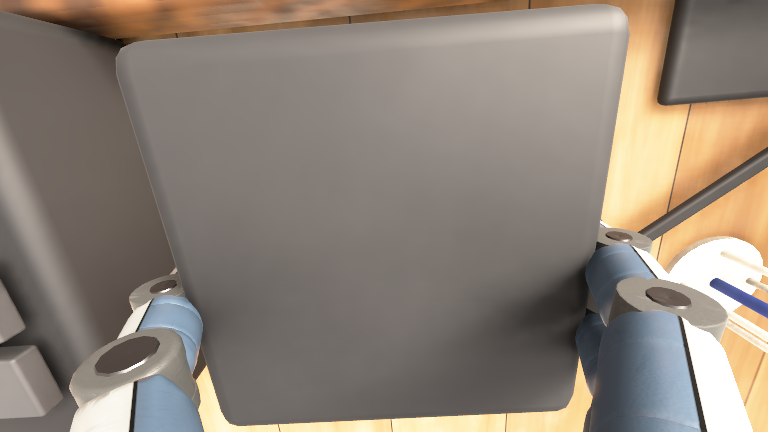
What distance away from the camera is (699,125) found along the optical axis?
0.26m

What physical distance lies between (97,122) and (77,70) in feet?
0.10

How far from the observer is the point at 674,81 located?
0.766 ft

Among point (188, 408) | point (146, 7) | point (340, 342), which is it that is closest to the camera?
point (188, 408)

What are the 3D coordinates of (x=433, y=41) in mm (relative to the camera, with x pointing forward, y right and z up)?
(75, 12, 41)

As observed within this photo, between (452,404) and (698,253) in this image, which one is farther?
(698,253)

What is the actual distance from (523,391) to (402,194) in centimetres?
8.1

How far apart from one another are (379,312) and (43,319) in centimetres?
20.5

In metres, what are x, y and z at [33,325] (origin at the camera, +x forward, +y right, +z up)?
(0.178, -0.196, -0.061)

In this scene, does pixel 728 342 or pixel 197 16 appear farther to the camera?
pixel 728 342

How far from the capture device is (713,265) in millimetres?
286

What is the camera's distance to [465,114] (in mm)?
79

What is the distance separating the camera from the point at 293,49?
0.07 metres

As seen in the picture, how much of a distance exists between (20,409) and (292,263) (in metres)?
0.21

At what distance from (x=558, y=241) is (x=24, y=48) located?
10.29 inches

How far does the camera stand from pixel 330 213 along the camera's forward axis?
88 millimetres

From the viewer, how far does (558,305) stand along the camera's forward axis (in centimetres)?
9.7

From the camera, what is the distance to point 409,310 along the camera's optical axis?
0.10 meters

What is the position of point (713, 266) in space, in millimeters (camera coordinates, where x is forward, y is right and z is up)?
(286, 297, -45)

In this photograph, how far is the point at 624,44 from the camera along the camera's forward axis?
75mm

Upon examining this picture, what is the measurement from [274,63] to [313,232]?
4.4 cm

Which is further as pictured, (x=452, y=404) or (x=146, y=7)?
(x=146, y=7)

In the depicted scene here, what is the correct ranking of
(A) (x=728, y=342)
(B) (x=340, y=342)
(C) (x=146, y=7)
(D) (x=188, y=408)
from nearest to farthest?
(D) (x=188, y=408)
(B) (x=340, y=342)
(C) (x=146, y=7)
(A) (x=728, y=342)
